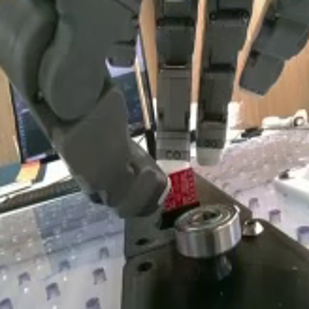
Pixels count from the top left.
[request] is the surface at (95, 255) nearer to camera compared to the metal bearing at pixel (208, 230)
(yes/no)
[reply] no
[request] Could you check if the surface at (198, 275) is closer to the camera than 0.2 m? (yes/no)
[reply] yes
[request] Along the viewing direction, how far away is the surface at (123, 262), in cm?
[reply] 14.0 cm
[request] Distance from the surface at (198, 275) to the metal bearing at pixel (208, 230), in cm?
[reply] 1.8 cm
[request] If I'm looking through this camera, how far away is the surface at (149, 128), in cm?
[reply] 28.9 cm
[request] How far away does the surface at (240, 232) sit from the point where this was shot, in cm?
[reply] 8.9 cm
